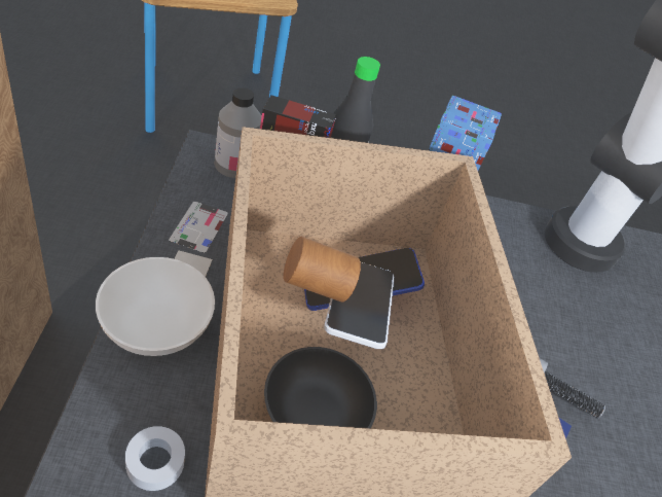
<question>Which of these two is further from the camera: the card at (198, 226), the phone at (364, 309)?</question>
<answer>card</answer>
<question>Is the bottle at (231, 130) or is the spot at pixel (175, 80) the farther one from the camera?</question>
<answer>spot at pixel (175, 80)</answer>
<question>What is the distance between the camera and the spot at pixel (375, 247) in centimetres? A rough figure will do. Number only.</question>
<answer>90</answer>
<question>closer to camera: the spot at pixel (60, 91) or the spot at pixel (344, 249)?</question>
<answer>spot at pixel (344, 249)</answer>
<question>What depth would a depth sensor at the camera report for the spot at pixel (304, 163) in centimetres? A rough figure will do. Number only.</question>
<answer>79</answer>
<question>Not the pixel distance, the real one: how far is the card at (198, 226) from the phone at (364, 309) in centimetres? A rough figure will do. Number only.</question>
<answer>28</answer>
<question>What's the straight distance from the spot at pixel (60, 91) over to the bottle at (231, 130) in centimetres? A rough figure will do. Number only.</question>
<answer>138</answer>
